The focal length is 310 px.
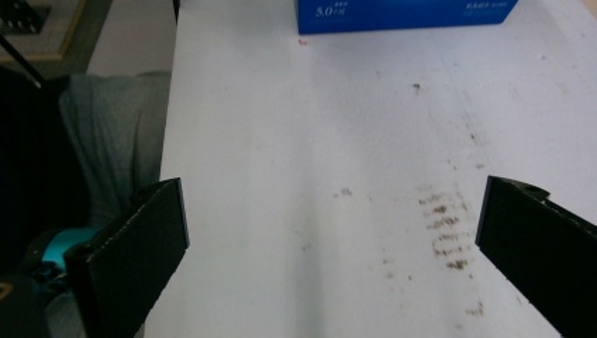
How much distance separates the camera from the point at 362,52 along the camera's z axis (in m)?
0.34

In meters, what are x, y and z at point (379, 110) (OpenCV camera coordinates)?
(0.081, -0.058, 0.304)

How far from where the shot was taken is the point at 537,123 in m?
0.30

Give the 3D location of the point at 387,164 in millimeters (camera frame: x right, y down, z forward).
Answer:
(81, -4, 277)

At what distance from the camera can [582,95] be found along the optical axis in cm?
31.1

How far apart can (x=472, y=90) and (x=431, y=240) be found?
170 mm

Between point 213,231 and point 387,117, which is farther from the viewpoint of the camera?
point 387,117

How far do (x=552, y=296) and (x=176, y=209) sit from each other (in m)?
0.10

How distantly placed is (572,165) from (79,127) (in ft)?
1.72

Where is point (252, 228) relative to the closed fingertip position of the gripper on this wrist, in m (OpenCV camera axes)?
(-0.046, 0.043, 0.139)

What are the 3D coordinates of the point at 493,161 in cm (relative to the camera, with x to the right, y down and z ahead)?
(17.8, -0.7, 27.7)

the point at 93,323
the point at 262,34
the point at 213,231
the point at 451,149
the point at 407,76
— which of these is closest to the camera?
the point at 93,323

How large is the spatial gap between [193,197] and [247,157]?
59 mm

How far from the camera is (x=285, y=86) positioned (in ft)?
1.05

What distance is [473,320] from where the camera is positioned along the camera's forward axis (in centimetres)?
21.8

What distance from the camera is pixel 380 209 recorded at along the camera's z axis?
0.26 meters

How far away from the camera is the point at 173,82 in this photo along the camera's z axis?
32.4cm

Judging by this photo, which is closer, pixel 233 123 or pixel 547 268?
pixel 547 268

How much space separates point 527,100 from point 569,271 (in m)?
0.31

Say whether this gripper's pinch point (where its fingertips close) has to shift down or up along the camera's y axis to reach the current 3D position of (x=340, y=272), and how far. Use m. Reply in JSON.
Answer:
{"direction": "down", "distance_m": 0.073}

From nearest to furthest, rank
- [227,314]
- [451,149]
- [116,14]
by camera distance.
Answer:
[227,314]
[451,149]
[116,14]

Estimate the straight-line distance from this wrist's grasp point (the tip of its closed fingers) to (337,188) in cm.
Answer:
15.7

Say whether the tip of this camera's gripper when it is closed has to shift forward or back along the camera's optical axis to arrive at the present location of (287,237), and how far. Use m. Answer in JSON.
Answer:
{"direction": "forward", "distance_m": 0.135}

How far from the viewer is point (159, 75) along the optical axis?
1.417ft

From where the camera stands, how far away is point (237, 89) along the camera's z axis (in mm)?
318

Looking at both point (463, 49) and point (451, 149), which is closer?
point (451, 149)
